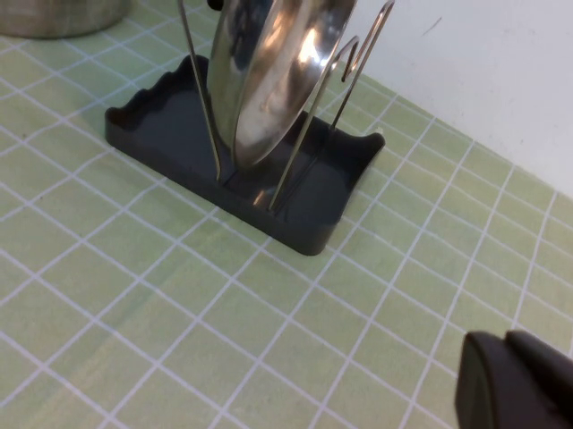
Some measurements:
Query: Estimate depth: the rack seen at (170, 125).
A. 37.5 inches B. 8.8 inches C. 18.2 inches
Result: C.
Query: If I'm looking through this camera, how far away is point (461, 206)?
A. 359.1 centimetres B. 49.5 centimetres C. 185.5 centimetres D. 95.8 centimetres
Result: B.
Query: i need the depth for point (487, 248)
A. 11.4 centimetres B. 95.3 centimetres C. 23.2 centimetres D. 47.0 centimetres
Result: D.
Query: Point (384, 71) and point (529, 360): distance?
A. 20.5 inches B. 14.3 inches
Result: A.
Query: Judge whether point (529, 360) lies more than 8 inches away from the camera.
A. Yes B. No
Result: B.
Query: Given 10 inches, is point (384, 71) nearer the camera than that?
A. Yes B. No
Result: B.
